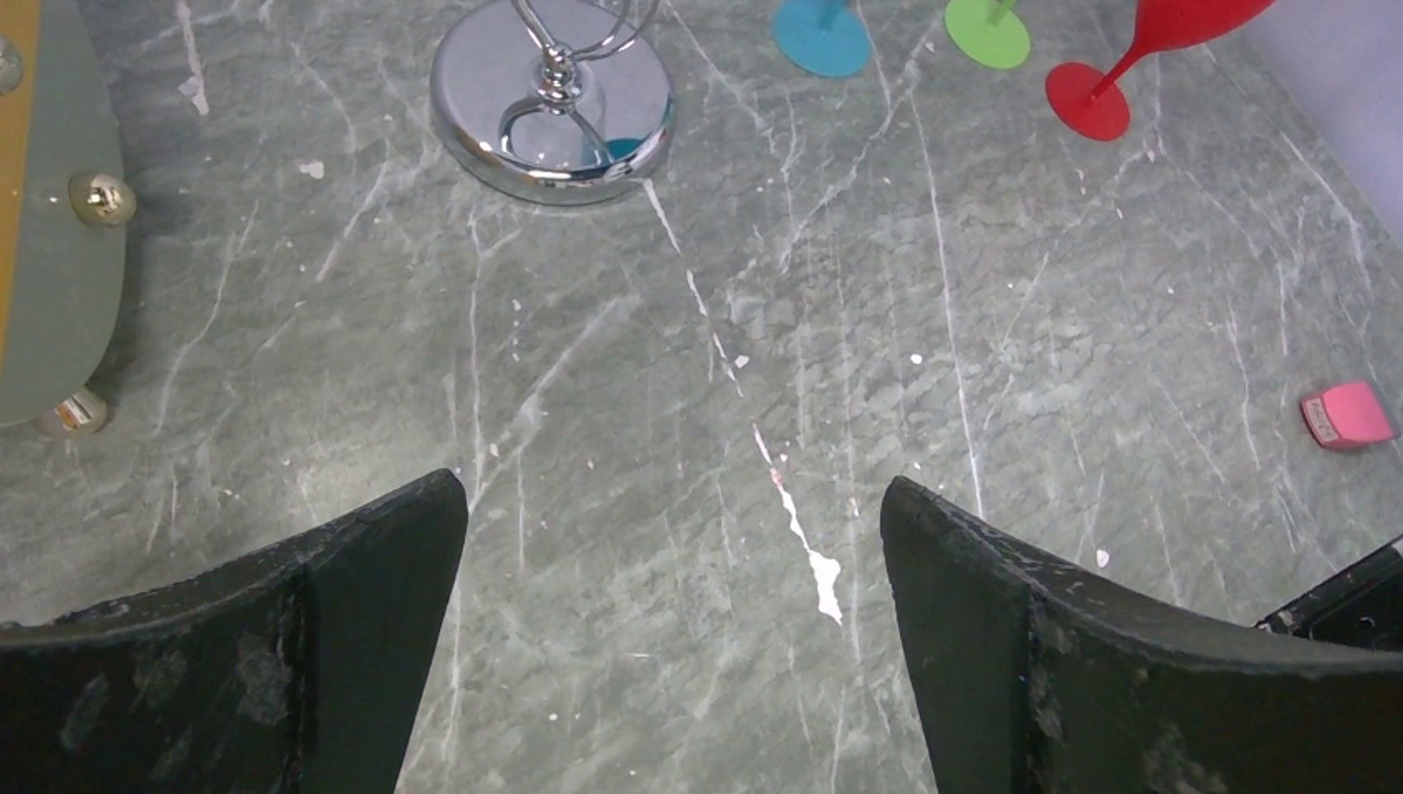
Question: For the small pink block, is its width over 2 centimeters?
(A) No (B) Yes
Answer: B

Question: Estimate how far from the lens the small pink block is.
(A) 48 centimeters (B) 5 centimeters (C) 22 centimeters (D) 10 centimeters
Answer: A

